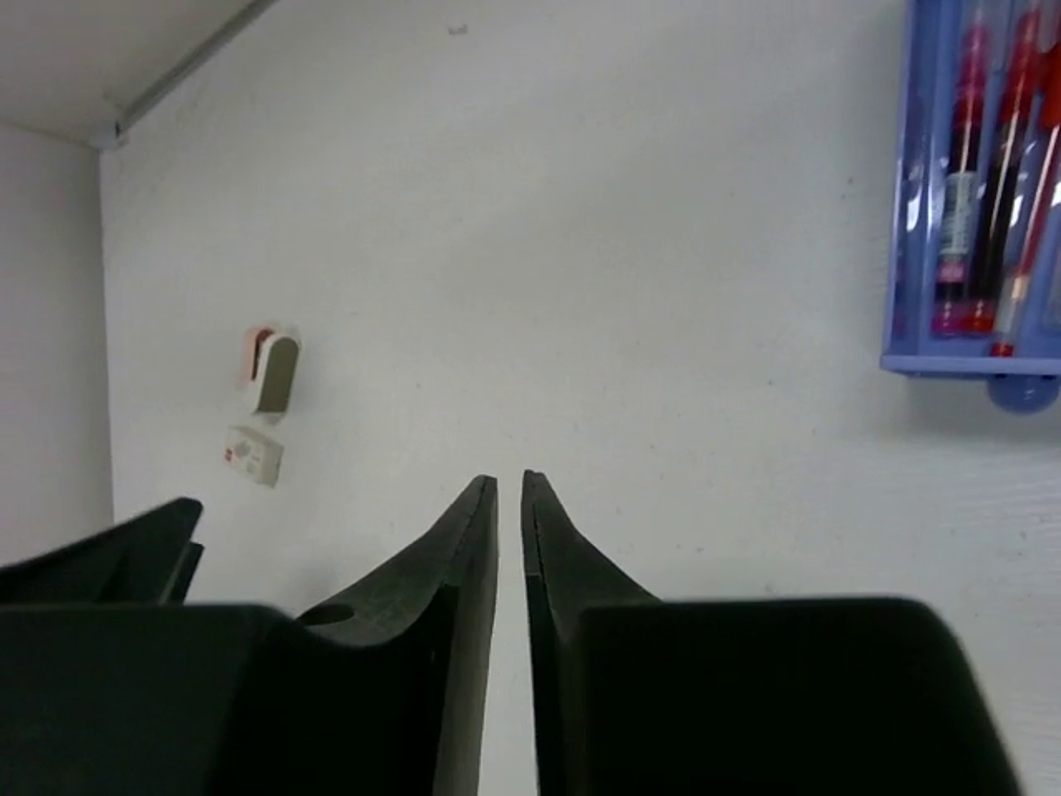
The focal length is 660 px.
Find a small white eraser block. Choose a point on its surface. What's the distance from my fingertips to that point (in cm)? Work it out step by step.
Where the fingertips would meet: pixel (510, 487), depth ~ 14.9 cm
Small white eraser block: pixel (252, 455), depth ~ 49.4 cm
Forward = object depth - fingertip depth = 49.4 - 14.9 = 34.5 cm
Right of the fingertips ~ -20.7 cm
Down from the fingertips ~ 2.1 cm
Total distance = sqrt(forward**2 + right**2 + down**2) = sqrt(34.5**2 + (-20.7)**2 + 2.1**2) = 40.3 cm
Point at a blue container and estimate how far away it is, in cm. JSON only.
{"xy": [930, 73], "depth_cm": 24.6}
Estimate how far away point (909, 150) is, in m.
0.213
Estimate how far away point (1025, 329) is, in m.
0.232
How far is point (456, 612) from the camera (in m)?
0.074
